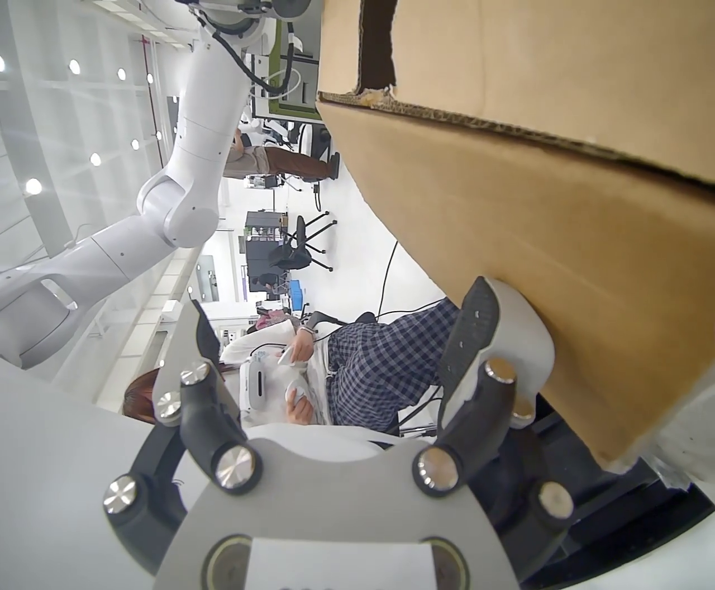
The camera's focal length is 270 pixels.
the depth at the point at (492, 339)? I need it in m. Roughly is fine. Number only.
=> 0.08
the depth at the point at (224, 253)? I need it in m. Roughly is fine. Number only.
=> 5.58
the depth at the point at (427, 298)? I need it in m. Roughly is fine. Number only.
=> 1.45
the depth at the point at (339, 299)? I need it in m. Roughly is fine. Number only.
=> 2.97
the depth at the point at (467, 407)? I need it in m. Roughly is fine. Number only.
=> 0.07
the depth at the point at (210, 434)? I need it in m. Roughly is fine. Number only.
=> 0.06
